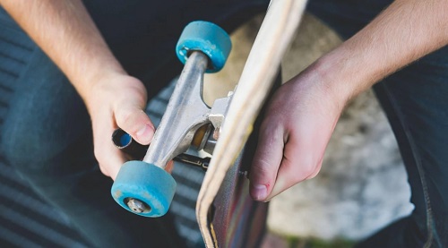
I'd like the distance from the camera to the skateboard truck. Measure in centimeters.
68.2 cm
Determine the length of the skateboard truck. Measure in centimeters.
18.5 cm
